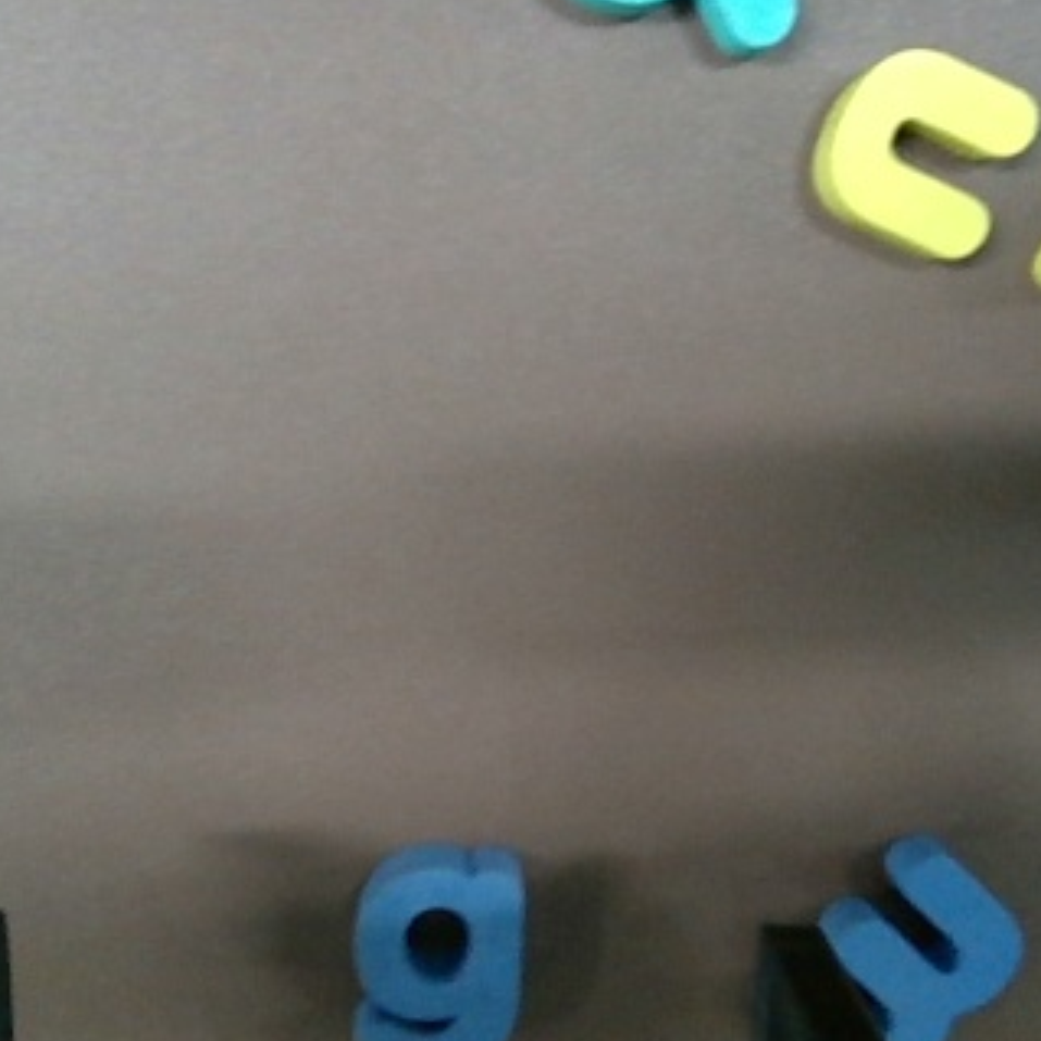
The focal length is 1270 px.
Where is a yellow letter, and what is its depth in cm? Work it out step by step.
Location: (944, 99)
Edge pixels: (880, 234), (962, 60)
Size in pixels = sqrt((962 - 880)**2 + (234 - 60)**2) = 192 px
True size ~ 2.4 cm
Depth = focal length * true size / size in pixels = 1270 * 2.4 / 192 = 15.9 cm
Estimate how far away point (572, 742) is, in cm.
18.2
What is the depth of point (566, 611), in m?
0.18
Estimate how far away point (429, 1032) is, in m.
0.18
